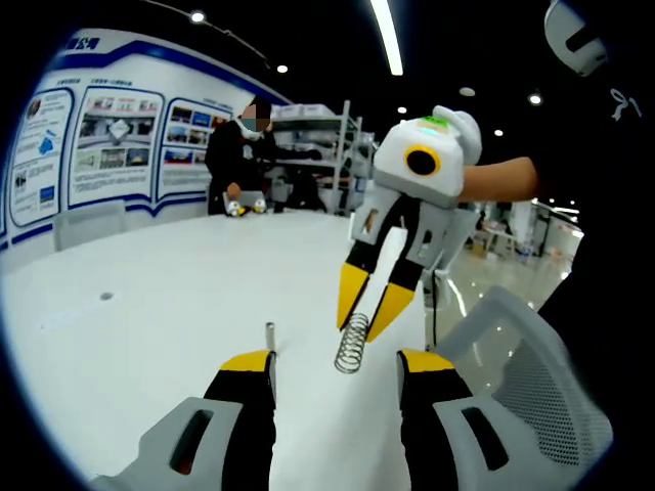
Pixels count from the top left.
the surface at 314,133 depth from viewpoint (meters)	2.92
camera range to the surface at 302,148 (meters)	2.36
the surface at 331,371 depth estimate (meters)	0.27
